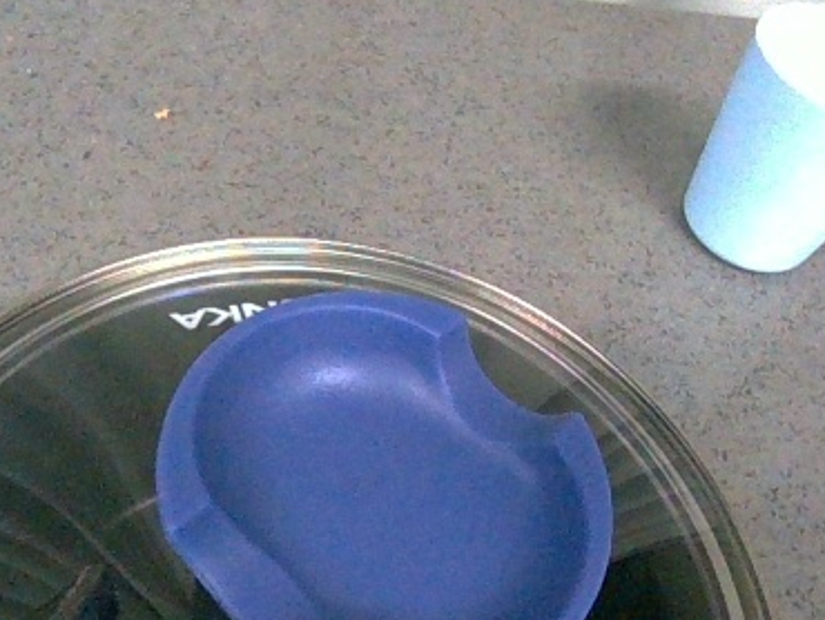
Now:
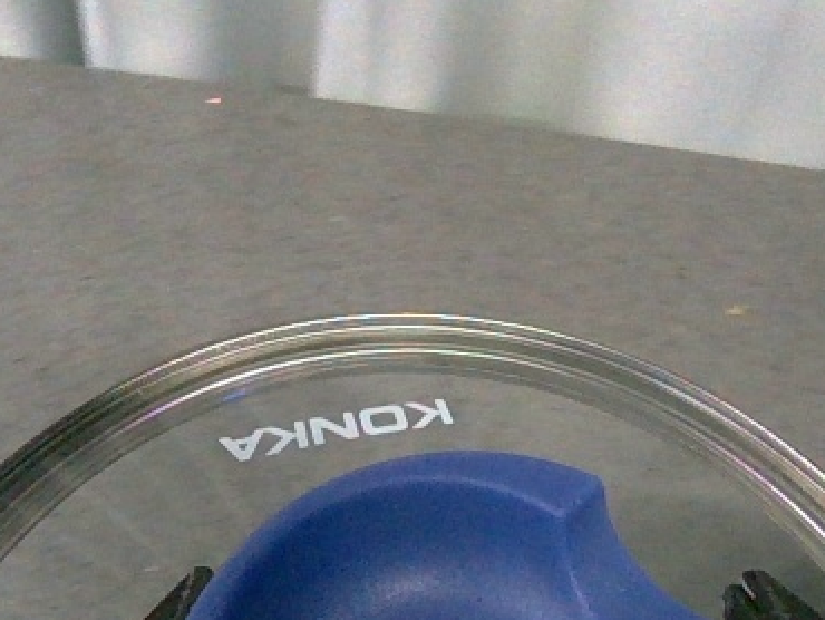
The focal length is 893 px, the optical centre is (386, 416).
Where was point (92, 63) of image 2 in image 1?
out of view
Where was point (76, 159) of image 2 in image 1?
out of view
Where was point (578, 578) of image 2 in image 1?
moved
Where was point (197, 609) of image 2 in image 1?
on the gripper
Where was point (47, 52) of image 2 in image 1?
out of view
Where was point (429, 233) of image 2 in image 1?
out of view
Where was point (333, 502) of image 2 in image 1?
moved
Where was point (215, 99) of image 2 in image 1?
out of view
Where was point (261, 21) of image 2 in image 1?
out of view
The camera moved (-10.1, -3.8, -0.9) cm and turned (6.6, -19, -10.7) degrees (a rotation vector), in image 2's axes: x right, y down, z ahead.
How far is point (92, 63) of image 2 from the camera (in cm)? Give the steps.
Same point in image 1: out of view, so can't triangulate
Estimated depth: about 48.6 cm
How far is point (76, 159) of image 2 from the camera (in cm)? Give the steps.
Same point in image 1: out of view, so can't triangulate
Estimated depth: about 45.3 cm
